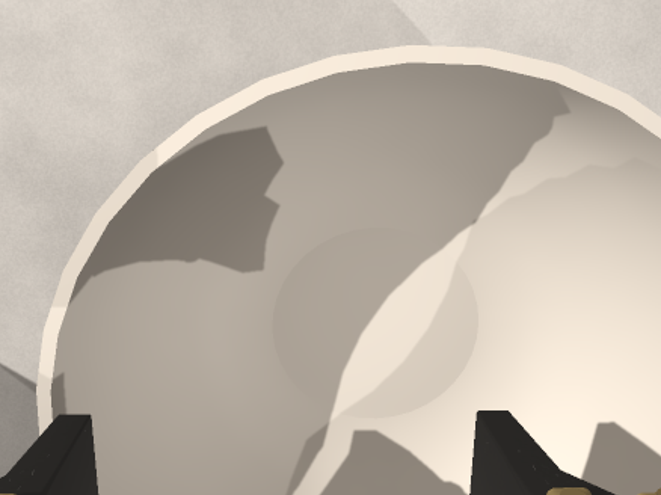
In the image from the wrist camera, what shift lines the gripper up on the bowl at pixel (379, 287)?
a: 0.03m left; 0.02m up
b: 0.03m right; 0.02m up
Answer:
b
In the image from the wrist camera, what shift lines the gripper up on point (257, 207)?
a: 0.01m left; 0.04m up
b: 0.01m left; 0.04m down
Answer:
a
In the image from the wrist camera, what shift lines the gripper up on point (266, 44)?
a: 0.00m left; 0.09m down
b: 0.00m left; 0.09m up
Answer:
b
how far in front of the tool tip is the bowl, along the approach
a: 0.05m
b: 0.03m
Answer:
a
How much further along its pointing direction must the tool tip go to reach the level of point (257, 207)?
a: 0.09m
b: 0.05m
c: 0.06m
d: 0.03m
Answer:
b
